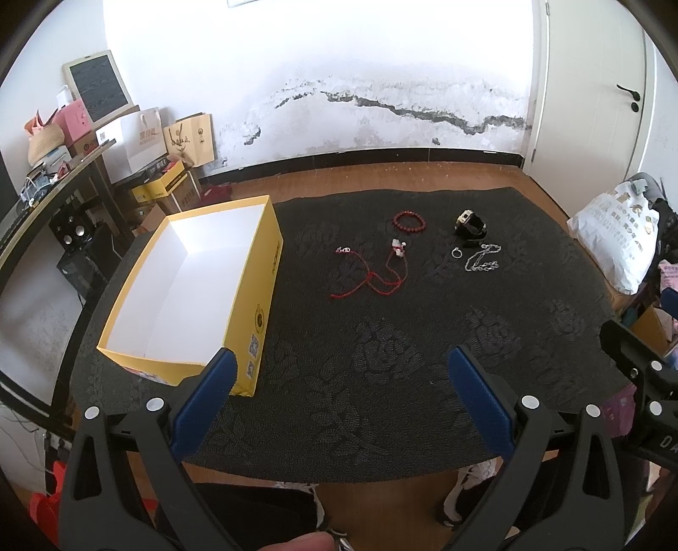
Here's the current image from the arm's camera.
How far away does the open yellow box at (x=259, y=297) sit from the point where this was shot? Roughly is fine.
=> 14 inches or so.
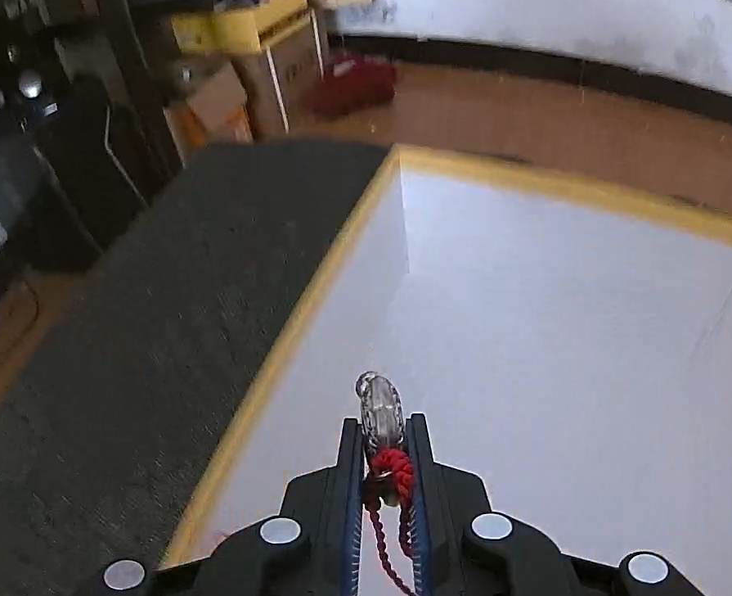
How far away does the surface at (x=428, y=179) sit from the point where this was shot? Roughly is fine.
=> 12 inches or so.
